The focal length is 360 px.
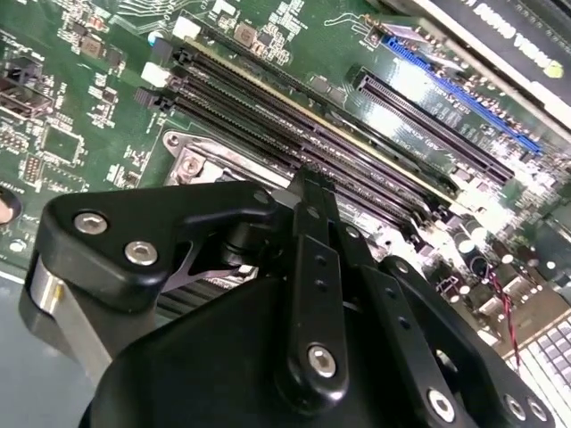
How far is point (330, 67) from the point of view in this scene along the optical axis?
15.0 cm

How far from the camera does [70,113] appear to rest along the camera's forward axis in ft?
0.523

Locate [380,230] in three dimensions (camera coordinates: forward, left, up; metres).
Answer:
(0.194, -0.053, -0.010)

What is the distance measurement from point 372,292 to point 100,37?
0.475ft

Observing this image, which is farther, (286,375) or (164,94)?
(164,94)

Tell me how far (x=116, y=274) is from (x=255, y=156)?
113 millimetres

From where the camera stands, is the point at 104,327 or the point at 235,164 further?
the point at 235,164

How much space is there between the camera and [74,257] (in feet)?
0.221

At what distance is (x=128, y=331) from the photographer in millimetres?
68

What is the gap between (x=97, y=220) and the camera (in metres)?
0.074

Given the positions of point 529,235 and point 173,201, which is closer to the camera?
point 173,201

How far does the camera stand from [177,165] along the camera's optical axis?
0.550ft

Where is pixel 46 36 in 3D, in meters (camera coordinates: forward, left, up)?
(0.143, 0.097, 0.072)

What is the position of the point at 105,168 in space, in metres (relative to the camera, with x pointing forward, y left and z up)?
(0.173, 0.088, 0.021)

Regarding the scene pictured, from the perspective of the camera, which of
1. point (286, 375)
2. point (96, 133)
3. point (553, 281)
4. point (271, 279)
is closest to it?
point (286, 375)

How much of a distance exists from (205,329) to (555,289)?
19.6 centimetres

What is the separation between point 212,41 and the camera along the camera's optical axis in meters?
0.129

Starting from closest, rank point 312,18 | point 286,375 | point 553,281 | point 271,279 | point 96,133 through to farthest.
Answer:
point 286,375 < point 271,279 < point 312,18 < point 96,133 < point 553,281

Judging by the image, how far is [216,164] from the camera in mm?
167

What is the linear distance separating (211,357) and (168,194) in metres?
0.046

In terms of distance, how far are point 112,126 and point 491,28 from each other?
0.151m

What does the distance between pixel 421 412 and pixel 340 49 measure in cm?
13.4

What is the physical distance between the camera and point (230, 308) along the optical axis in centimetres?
7.3
